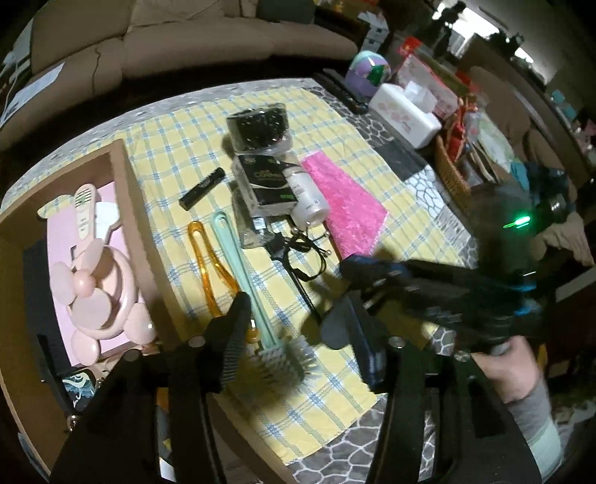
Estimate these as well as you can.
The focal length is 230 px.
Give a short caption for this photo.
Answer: Grippers over a cluttered living room table
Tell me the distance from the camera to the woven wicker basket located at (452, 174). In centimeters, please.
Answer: 38.9 centimetres.
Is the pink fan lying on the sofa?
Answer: No, the pink fan is inside the open box.
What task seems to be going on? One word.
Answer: Tidying
